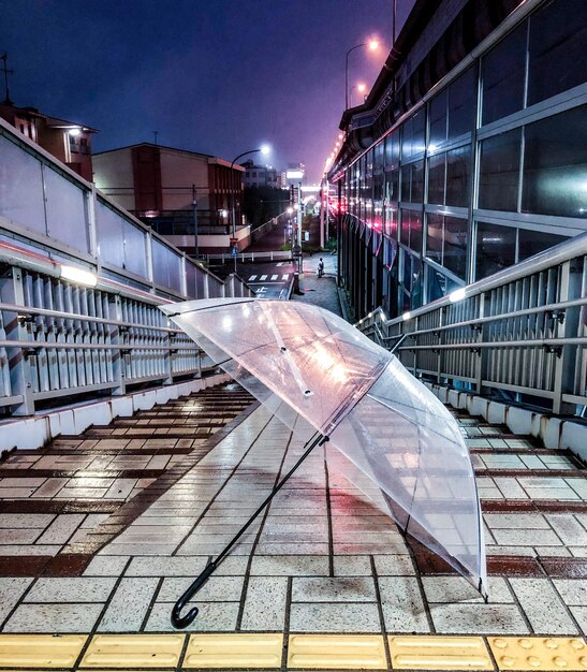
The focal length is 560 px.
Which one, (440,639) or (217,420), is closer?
(440,639)

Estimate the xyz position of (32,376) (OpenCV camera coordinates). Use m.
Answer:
(-2.32, 0.36, 4.97)

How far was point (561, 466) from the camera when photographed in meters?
4.00

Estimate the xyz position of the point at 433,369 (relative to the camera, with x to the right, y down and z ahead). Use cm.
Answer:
(232, 56, 928)

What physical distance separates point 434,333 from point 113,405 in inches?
209

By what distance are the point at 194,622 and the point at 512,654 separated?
1266 millimetres

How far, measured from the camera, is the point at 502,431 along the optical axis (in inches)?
209

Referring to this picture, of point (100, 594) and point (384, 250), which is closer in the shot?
point (100, 594)

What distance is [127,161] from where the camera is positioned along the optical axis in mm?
50906

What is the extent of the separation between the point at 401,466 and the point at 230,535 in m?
1.19

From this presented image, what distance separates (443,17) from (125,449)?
35.7 feet

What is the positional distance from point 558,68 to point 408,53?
38.6 feet

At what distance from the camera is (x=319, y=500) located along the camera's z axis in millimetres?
3561

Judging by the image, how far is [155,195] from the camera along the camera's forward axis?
170ft

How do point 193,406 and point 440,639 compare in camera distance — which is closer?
point 440,639

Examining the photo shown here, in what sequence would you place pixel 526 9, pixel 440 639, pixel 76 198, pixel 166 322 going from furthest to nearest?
pixel 166 322 > pixel 76 198 > pixel 526 9 > pixel 440 639

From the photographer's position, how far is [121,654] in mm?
2146

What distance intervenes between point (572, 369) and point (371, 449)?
292 cm

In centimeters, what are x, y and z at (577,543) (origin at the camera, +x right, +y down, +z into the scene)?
(148, 108, 289)

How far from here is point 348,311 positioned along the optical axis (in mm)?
33312

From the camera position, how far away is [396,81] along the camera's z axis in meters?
18.4

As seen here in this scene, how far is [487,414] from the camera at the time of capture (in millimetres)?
5863

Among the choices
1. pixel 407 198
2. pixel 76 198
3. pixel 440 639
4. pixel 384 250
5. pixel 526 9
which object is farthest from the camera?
pixel 384 250
